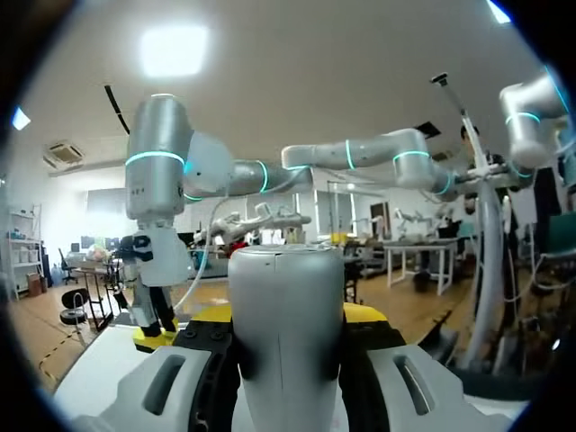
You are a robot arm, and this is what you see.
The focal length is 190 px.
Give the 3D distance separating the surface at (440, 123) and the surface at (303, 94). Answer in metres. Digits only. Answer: 2.33
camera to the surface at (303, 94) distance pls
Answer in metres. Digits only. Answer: 1.92
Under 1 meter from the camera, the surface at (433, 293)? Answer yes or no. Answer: No
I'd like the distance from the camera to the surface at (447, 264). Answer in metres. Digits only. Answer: 2.45
